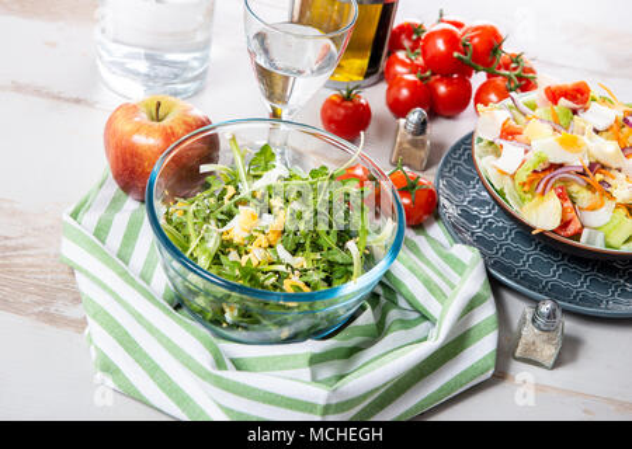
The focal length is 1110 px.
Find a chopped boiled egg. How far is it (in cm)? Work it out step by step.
Location: (562, 149)
Endpoints: (531, 146), (586, 149)
Size in pixels = sqrt((586 - 531)**2 + (149 - 146)**2) = 55 px
True size ~ 4.4 cm
Depth = focal length * true size / size in pixels = 1110 * 4.4 / 55 = 88.8 cm
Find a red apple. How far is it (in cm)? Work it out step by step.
Location: (152, 141)
Endpoints: (106, 155), (209, 124)
Size in pixels = sqrt((209 - 106)**2 + (155 - 124)**2) = 108 px
True size ~ 8.8 cm
Depth = focal length * true size / size in pixels = 1110 * 8.8 / 108 = 90.4 cm
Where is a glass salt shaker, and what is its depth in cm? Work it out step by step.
Location: (540, 334)
Endpoints: (532, 364), (549, 299)
Size in pixels = sqrt((549 - 532)**2 + (364 - 299)**2) = 67 px
True size ~ 5.0 cm
Depth = focal length * true size / size in pixels = 1110 * 5.0 / 67 = 82.8 cm
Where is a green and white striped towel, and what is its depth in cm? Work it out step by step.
Location: (285, 378)
Endpoints: (87, 310), (492, 352)
Size in pixels = sqrt((492 - 87)**2 + (352 - 310)**2) = 407 px
True size ~ 29.6 cm
Depth = focal length * true size / size in pixels = 1110 * 29.6 / 407 = 80.7 cm
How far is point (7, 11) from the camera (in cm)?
111.4
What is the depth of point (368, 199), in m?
0.87
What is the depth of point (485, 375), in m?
0.82
